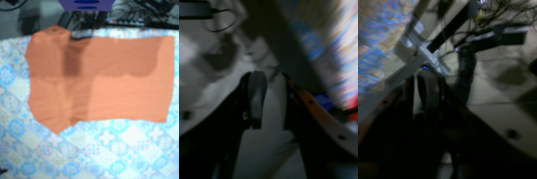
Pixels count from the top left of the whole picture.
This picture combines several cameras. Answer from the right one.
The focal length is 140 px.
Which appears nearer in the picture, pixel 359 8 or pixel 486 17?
pixel 359 8

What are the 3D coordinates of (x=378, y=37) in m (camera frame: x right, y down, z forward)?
(-0.127, -0.096, 0.232)

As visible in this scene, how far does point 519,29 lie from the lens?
71.1 centimetres

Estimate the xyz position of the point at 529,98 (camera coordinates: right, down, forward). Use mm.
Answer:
(470, 54, 875)

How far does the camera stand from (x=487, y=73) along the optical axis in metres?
0.880

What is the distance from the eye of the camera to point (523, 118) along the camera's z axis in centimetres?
95.4

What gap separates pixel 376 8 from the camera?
0.607 ft

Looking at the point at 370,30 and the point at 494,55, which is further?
the point at 494,55

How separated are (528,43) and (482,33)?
0.221m

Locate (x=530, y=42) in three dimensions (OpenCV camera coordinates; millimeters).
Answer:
(395, -227, 727)

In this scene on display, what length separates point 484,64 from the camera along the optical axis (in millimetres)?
858

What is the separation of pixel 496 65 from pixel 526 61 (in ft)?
0.466

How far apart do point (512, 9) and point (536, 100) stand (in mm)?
511

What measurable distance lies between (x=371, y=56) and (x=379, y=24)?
7.8 centimetres

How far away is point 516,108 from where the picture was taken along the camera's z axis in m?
0.936

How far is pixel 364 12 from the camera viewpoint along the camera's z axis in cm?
17.7

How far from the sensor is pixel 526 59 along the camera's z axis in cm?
77.2

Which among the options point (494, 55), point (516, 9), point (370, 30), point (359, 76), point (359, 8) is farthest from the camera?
point (494, 55)

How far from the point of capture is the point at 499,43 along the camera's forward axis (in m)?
0.769

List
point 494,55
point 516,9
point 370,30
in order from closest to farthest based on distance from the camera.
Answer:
point 370,30
point 516,9
point 494,55

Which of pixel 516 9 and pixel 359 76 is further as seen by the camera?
pixel 516 9

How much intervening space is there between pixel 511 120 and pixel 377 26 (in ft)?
3.280

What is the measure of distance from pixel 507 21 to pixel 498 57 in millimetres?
184
